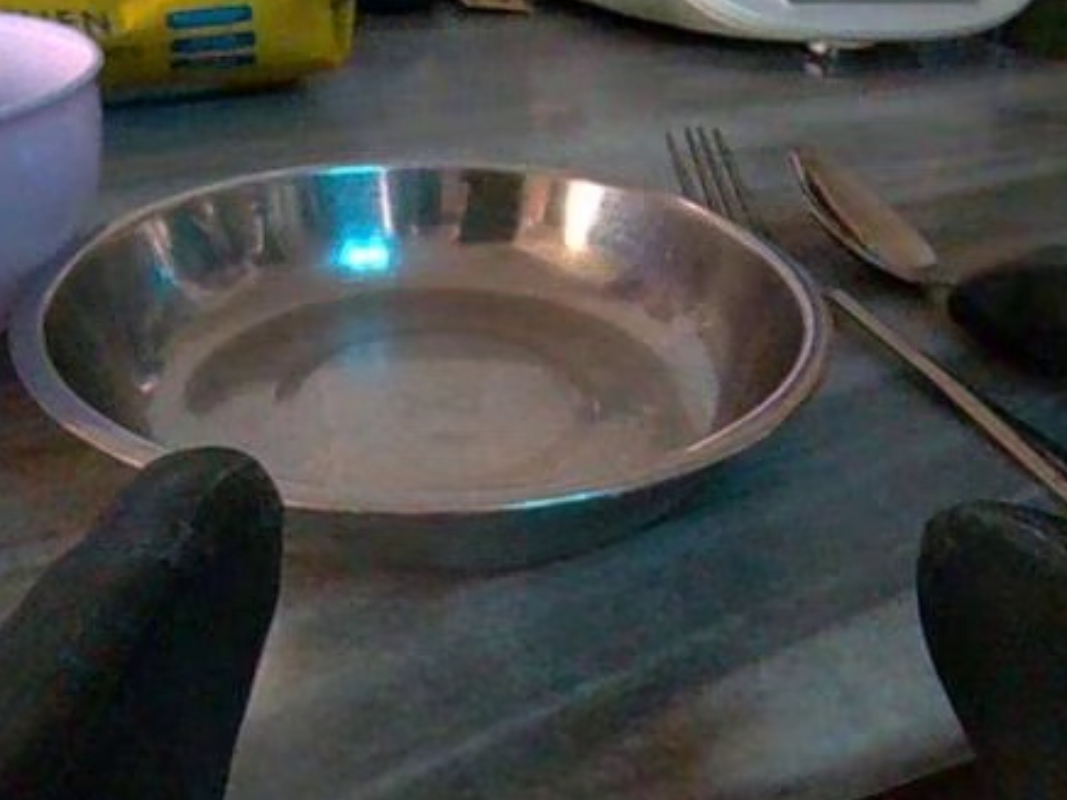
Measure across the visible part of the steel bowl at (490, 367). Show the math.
True span ≈ 14.2 cm
Edge pixels: (12, 352), (819, 378)
Span in the image = √((819 − 12)² + (378 − 352)²) = 807 px
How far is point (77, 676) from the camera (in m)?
0.063
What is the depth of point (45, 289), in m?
0.190
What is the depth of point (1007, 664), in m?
0.085
